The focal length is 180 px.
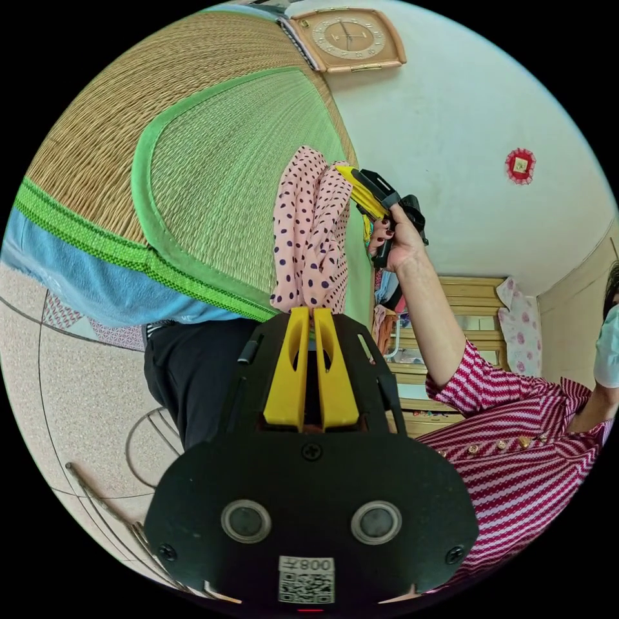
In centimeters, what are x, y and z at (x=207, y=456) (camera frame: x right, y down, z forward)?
(-3.4, 4.6, 4.2)

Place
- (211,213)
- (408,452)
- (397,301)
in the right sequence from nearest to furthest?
(408,452), (211,213), (397,301)

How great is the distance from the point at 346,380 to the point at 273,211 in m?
0.229

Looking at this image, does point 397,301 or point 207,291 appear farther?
point 397,301

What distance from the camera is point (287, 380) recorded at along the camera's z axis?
0.244 ft

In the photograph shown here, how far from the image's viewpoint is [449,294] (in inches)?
67.76

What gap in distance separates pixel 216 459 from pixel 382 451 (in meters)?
0.053

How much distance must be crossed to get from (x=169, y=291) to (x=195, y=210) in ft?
0.230

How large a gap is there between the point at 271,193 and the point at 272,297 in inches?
5.77

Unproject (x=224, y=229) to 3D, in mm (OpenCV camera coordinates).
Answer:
(-82, -79, 147)

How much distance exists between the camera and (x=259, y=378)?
75 millimetres

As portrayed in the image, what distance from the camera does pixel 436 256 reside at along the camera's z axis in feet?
5.122

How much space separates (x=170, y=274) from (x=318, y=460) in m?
0.141

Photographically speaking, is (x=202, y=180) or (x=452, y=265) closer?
(x=202, y=180)

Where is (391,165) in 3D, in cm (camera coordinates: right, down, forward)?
(47.5, -89.9, 80.6)

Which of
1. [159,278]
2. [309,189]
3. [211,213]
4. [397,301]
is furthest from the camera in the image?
[397,301]

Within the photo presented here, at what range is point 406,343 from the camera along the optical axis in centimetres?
181.8

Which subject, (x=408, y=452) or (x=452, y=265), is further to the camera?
(x=452, y=265)

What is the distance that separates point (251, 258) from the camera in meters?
0.180

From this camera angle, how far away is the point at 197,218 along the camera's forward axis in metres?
0.120

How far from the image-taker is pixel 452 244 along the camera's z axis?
4.294ft

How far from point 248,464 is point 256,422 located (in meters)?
0.018

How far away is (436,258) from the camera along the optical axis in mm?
1587
